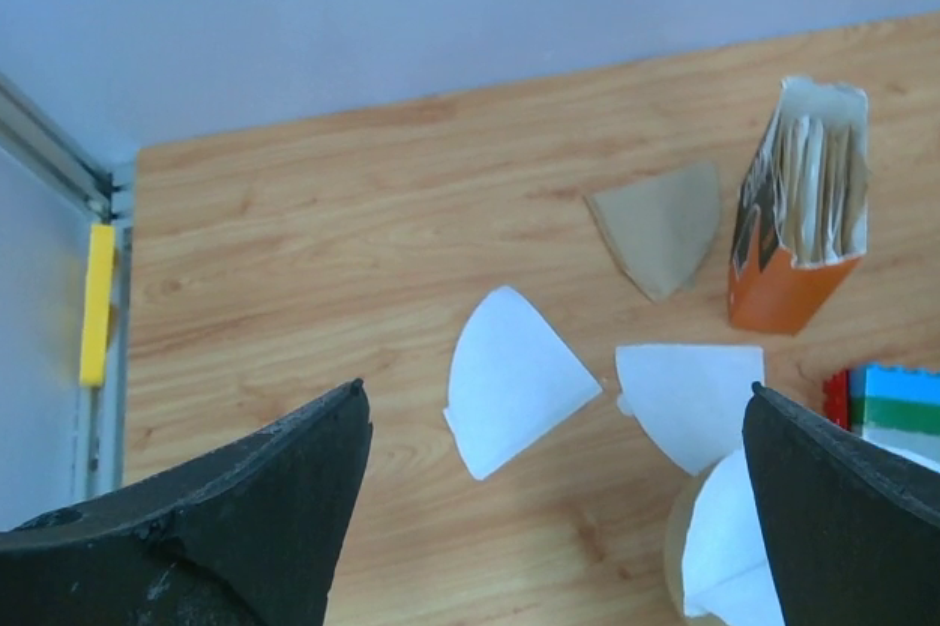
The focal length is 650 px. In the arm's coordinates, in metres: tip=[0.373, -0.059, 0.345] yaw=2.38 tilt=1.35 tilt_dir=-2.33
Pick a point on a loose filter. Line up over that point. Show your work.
Loose filter: at (512, 380)
Spot straight below the gripper: (570, 560)
Gap right in the image ≈ -0.044 m
Gap up in the image ≈ 0.130 m
Image right, in the arm's axes = (cos(yaw), sin(yaw)) = (cos(2.38), sin(2.38)) = (-0.724, 0.690)
Image up, in the arm's axes = (-sin(yaw), cos(yaw)) = (-0.690, -0.724)
Move = gap right * image right + gap up * image up = -0.044 * (-0.724, 0.690) + 0.130 * (-0.690, -0.724) = (-0.058, -0.124) m
Target = tip + move = (0.373, -0.059) + (-0.058, -0.124) = (0.315, -0.183) m
Length of the move = sqrt((-0.058)^2 + (-0.124)^2) = 0.137 m
Lined up already (within 0.02 m)? 0.137 >= 0.02, so no
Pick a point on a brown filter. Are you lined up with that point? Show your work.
Brown filter: at (656, 222)
Spot straight below the gripper: (570, 560)
Gap right in the image ≈ 0.074 m
Gap up in the image ≈ 0.269 m
Image right, in the arm's axes = (cos(yaw), sin(yaw)) = (cos(2.38), sin(2.38)) = (-0.724, 0.690)
Image up, in the arm's axes = (-sin(yaw), cos(yaw)) = (-0.690, -0.724)
Move = gap right * image right + gap up * image up = 0.074 * (-0.724, 0.690) + 0.269 * (-0.690, -0.724) = (-0.239, -0.144) m
Target = tip + move = (0.373, -0.059) + (-0.239, -0.144) = (0.134, -0.203) m
Length of the move = sqrt((-0.239)^2 + (-0.144)^2) = 0.279 m
Lined up (within 0.02 m)? 0.279 >= 0.02, so no
